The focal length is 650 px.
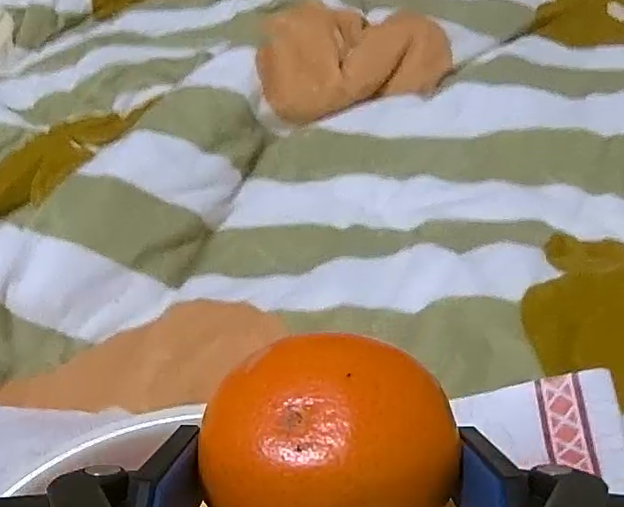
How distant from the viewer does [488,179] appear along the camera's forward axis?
0.580 metres

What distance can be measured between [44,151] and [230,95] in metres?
0.199

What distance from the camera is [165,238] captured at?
21.47 inches

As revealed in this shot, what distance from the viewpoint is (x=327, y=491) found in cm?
10.9

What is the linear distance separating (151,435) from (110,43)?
742 millimetres

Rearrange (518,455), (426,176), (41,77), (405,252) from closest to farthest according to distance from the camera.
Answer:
(518,455) < (405,252) < (426,176) < (41,77)

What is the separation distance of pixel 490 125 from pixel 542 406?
17.34 inches

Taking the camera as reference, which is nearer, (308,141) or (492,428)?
(492,428)

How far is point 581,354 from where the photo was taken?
0.358m

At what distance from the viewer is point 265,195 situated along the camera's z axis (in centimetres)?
61.4

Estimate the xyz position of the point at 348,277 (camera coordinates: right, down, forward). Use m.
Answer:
(0.026, 0.017, 0.478)

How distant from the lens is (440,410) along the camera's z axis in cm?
12.2

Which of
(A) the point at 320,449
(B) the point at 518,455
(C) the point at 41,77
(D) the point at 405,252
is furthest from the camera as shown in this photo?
(C) the point at 41,77

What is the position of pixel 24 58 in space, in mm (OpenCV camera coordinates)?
(-413, -283, 861)

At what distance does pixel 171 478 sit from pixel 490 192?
0.496 metres

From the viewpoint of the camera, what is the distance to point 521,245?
465 millimetres

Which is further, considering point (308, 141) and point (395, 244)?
point (308, 141)

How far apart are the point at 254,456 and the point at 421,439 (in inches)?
1.18

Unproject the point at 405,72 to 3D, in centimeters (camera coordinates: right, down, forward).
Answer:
(10.0, -19.5, 69.2)

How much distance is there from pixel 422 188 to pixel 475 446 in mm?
479

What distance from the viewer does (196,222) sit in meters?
0.568

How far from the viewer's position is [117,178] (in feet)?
1.817

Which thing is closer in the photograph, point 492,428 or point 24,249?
point 492,428
